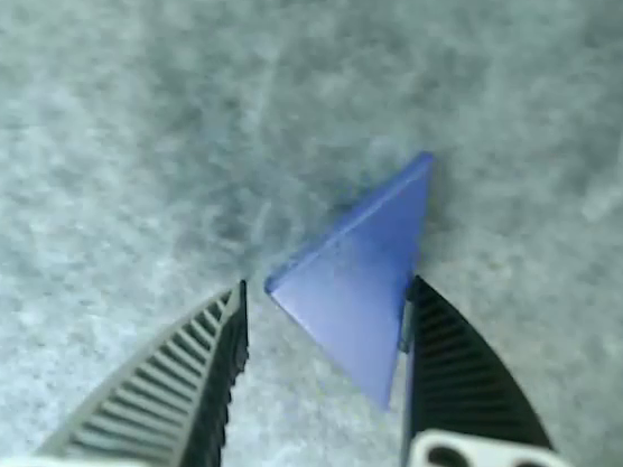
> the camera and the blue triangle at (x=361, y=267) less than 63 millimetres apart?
No
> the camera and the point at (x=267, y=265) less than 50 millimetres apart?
No
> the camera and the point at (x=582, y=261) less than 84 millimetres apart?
No
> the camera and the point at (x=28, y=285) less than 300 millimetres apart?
Yes
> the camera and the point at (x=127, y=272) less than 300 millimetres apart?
Yes
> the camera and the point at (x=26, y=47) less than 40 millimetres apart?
No
